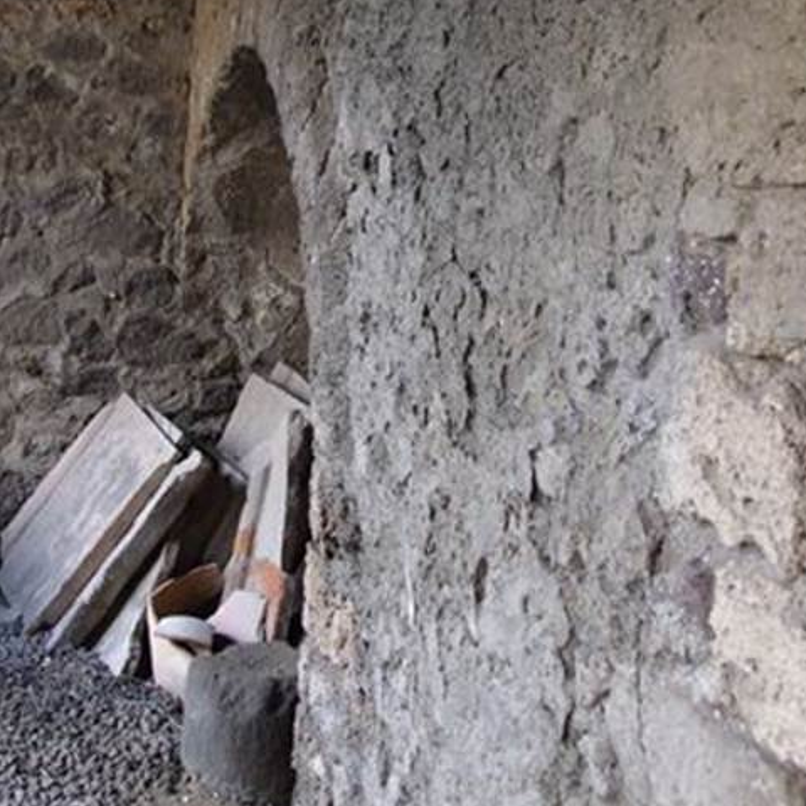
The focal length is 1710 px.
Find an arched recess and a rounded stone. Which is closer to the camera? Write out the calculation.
Arched recess: pixel (244, 221), depth ≈ 452.3 cm
Rounded stone: pixel (243, 724), depth ≈ 343.6 cm
Compare the depths: 343.6 < 452.3
Answer: rounded stone
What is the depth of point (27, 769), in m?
3.541
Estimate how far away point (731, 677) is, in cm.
205.3
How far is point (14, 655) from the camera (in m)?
4.035
